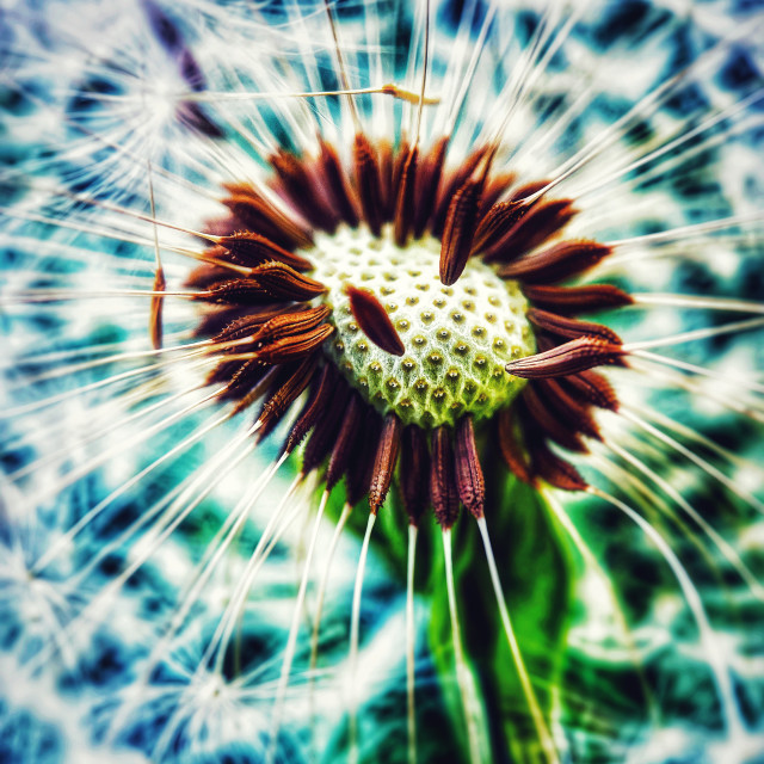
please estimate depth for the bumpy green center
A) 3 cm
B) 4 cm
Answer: A)
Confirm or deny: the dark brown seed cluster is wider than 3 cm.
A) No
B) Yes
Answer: A)
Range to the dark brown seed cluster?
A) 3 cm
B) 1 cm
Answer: A)
